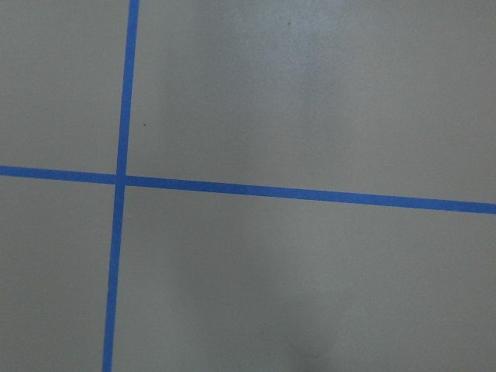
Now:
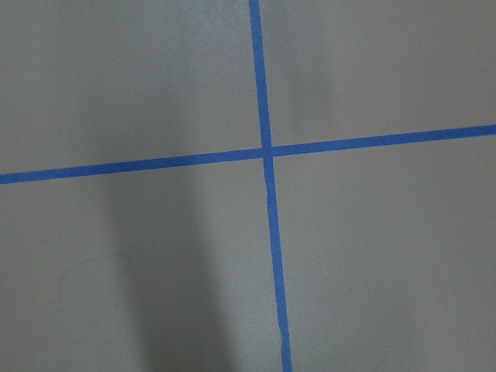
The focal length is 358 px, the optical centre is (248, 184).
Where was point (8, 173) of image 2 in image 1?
[251, 185]
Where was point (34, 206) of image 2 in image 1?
[270, 223]
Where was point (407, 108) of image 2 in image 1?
out of view
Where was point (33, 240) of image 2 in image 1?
[262, 257]
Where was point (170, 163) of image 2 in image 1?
[423, 205]
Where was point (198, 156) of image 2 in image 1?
[453, 203]
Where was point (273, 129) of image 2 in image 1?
out of view
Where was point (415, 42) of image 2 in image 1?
out of view
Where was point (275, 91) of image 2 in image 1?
out of view
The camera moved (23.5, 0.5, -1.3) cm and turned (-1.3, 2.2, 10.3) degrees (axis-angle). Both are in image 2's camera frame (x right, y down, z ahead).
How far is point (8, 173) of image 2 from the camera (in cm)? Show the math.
Match in image 1: (251, 185)
Lens distortion: small
Corrected for the turn = (251, 185) rotated by (1.3, -2.2, -10.3) degrees = (237, 178)
Disparity in x = 237 - 8 = 229 px
Pixels from centre = 237 - 248 = -11 px
Depth = (focal length * move right - pixels from centre * move ahead) / disparity = (358 * 23.5 - (-11) * (-1.3)) / 229 = (8413 - 14.3) / 229 = 8398.7 / 229 = 36.7 cm
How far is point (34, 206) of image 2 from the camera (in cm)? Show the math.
Match in image 1: (270, 223)
Lens distortion: small
Corrected for the turn = (270, 223) rotated by (1.3, -2.2, -10.3) degrees = (262, 211)
Disparity in x = 262 - 34 = 228 px
Pixels from centre = 262 - 248 = 14 px
Depth = (focal length * move right - pixels from centre * move ahead) / disparity = (358 * 23.5 - 14 * (-1.3)) / 228 = (8413 - (-18.2)) / 228 = 8431.2 / 228 = 37.0 cm
